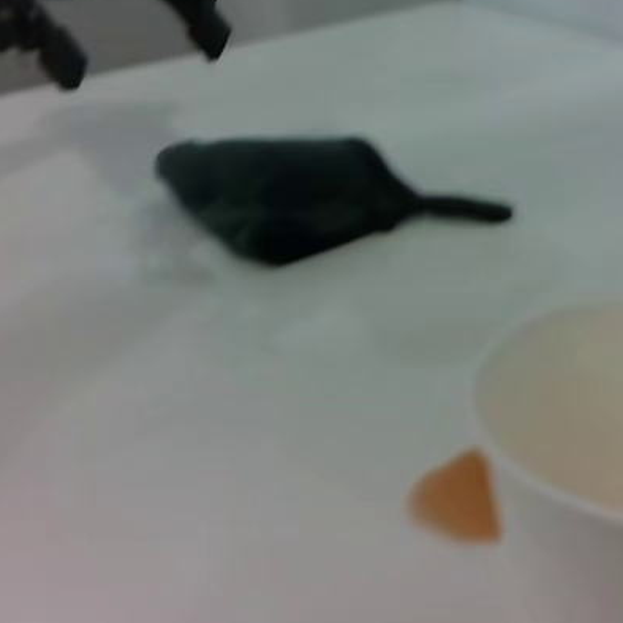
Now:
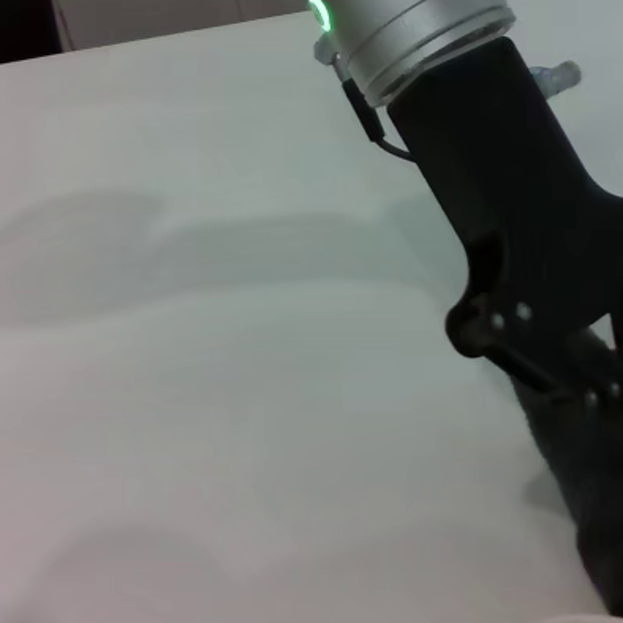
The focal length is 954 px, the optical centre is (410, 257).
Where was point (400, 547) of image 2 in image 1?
[344, 428]
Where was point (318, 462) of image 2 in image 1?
[237, 379]
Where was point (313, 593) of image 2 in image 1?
[258, 481]
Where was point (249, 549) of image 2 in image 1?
[176, 460]
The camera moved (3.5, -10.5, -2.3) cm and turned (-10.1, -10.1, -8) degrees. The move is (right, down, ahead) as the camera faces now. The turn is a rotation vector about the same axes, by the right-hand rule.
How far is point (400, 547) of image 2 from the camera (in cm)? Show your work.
Same point in image 1: (344, 428)
Lens distortion: small
Without the rotation = (344, 428) rotated by (10.1, 10.1, 8) degrees = (501, 259)
Disparity in y = 259 − 547 = -288 px
Pixels from centre = 259 − 257 = 2 px
Depth = (focal length × move down − pixels from centre × move ahead) ÷ disparity = (954 × (-10.5) − 2 × (-2.3)) ÷ (-288) = (-10017 − (-4.6)) ÷ (-288) = -10012.4 ÷ (-288) = 34.8 cm
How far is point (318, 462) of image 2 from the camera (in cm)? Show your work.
Same point in image 1: (237, 379)
Lens distortion: small
Without the rotation = (237, 379) rotated by (10.1, 10.1, 8) degrees = (404, 197)
Disparity in y = 197 − 462 = -265 px
Pixels from centre = 197 − 257 = -60 px
Depth = (focal length × move down − pixels from centre × move ahead) ÷ disparity = (954 × (-10.5) − (-60) × (-2.3)) ÷ (-265) = (-10017 − 138) ÷ (-265) = -10155 ÷ (-265) = 38.3 cm
